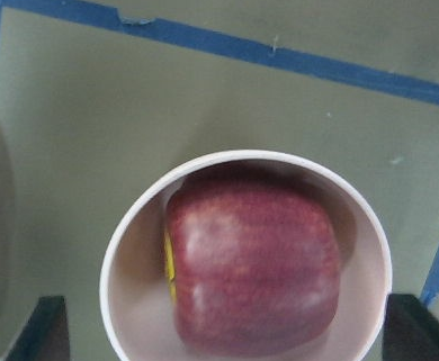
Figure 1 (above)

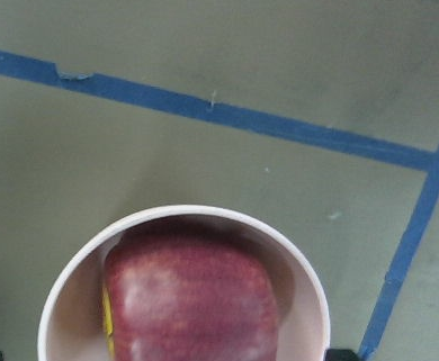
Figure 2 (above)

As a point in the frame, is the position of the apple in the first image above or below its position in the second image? above
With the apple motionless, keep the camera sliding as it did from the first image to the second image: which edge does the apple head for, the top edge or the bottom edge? the bottom edge
